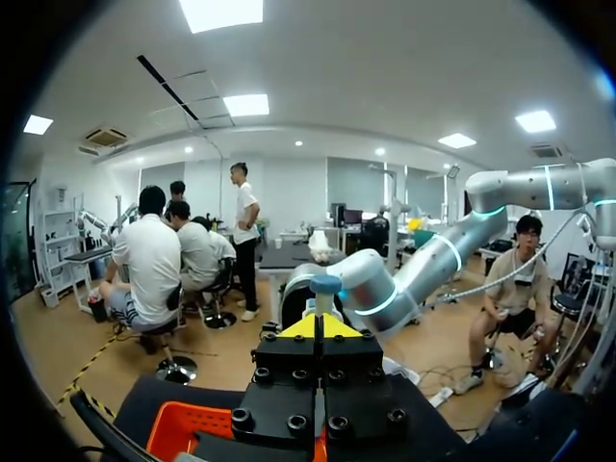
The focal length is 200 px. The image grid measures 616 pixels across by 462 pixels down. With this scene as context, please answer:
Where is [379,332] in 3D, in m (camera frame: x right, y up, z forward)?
(0.124, -0.184, 0.366)

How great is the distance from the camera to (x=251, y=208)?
190.4 centimetres

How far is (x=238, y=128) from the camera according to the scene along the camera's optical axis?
290.0 cm

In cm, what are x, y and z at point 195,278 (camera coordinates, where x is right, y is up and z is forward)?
(-113.5, -35.7, 164.3)

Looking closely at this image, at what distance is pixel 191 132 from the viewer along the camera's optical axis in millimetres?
2712

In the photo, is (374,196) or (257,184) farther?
(374,196)

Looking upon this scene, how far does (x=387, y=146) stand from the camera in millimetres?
3782

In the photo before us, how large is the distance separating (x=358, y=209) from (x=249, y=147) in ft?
10.36

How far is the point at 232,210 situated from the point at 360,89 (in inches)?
152.33

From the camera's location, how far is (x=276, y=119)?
2.89m

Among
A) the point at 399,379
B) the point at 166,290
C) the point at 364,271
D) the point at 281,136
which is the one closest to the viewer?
the point at 364,271

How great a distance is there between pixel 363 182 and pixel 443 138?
264.2 cm

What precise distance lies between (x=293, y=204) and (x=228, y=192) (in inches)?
64.23

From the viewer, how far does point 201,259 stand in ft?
5.49

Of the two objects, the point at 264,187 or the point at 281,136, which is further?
the point at 264,187

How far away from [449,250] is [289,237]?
318.6 cm

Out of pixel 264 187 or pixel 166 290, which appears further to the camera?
pixel 264 187

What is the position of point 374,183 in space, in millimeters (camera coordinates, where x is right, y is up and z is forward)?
(1583, 1579, 5356)

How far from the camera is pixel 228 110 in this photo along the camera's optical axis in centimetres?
221.9

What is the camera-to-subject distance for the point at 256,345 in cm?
160.3

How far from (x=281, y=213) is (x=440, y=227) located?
12.577 feet

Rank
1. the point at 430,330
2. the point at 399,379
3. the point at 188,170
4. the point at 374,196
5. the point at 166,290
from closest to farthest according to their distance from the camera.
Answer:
the point at 399,379, the point at 166,290, the point at 430,330, the point at 188,170, the point at 374,196

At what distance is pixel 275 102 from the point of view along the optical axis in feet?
7.48
